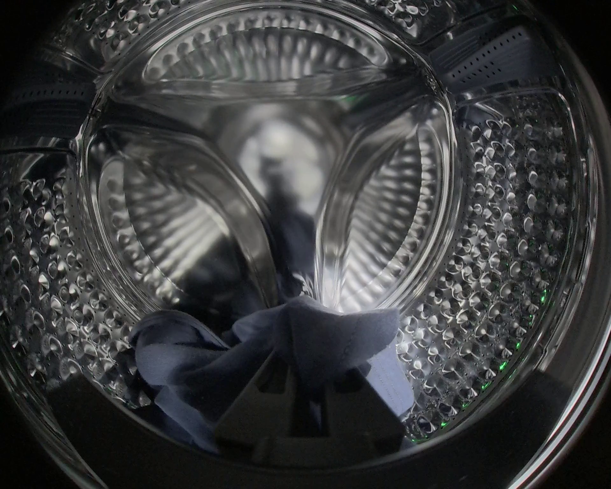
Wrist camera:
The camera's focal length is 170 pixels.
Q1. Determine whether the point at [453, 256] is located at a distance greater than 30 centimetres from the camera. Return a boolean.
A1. False

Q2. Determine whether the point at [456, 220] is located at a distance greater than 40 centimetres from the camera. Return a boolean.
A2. False

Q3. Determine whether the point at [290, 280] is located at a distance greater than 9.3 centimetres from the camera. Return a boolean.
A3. True

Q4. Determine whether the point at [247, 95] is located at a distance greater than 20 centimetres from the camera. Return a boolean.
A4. False

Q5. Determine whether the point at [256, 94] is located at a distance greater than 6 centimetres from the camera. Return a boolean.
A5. True

